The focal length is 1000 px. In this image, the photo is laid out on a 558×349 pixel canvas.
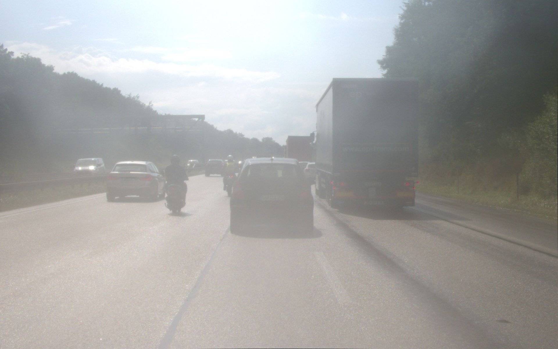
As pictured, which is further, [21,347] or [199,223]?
[199,223]

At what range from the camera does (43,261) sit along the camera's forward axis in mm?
14736

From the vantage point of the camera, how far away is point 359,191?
2947 cm

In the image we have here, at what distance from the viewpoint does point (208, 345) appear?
842 cm

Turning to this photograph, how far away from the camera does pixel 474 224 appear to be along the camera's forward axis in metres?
24.0

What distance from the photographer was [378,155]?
29328 mm

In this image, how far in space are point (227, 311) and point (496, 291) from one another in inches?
141

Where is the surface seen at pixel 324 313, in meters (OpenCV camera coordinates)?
(0.46, 1.39, 9.75)

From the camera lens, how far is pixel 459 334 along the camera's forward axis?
882 cm

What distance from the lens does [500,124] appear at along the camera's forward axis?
220ft

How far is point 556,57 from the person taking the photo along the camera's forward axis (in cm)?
4828

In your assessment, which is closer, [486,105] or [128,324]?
[128,324]

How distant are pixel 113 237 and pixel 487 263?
778cm

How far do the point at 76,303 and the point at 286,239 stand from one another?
9004 millimetres

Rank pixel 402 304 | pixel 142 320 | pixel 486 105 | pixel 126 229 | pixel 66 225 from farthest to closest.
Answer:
1. pixel 486 105
2. pixel 66 225
3. pixel 126 229
4. pixel 402 304
5. pixel 142 320

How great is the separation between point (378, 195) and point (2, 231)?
505 inches

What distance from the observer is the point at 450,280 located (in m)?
12.9

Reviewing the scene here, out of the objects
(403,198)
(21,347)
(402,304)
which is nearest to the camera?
(21,347)

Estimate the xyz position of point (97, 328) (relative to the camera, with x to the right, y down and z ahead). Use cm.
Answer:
(-160, 140, 889)

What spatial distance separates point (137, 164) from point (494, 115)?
1311 inches

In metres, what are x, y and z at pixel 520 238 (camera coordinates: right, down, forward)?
(4.82, 1.33, 19.77)

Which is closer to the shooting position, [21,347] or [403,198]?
[21,347]

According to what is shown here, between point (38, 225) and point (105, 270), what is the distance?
32.2 feet
